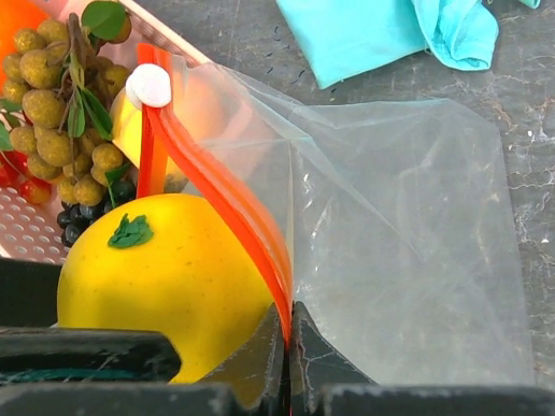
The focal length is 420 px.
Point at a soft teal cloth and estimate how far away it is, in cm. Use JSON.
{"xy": [349, 38], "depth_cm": 30.0}
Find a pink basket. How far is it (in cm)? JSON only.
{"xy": [20, 230], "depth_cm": 34.9}
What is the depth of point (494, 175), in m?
0.300
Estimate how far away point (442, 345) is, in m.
0.306
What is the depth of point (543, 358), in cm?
28.7
